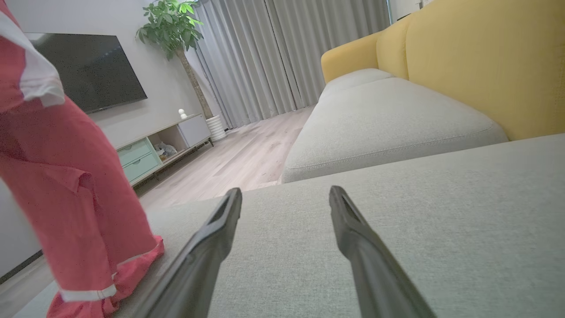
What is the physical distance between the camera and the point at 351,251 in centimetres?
7.7

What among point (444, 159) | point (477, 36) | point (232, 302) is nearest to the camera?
point (232, 302)

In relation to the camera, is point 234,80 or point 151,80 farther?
point 234,80

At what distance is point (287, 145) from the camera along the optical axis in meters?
1.996

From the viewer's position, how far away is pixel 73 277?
0.231 metres

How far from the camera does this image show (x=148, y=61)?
2.717 meters

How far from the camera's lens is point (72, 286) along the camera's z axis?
0.762ft

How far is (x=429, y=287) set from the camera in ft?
0.568

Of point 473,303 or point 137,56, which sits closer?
point 473,303

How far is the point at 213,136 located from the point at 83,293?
3.309m

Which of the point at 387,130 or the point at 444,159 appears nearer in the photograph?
the point at 444,159

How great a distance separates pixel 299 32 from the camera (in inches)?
123.42

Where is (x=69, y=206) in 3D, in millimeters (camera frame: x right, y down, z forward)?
(-225, 31, 222)

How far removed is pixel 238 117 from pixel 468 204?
4.025 metres

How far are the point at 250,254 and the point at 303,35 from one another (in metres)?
3.599

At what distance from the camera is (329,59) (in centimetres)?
252.0

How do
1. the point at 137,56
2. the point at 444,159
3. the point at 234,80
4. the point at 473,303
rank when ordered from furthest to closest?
1. the point at 234,80
2. the point at 137,56
3. the point at 444,159
4. the point at 473,303

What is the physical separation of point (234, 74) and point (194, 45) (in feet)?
2.656

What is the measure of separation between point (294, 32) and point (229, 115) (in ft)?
5.654

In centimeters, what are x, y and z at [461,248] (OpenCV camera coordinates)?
(16.1, 6.5, 19.3)

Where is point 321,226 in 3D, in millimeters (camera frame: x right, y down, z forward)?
(49, 63, 278)

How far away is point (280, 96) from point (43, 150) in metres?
3.660

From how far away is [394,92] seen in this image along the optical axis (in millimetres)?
902
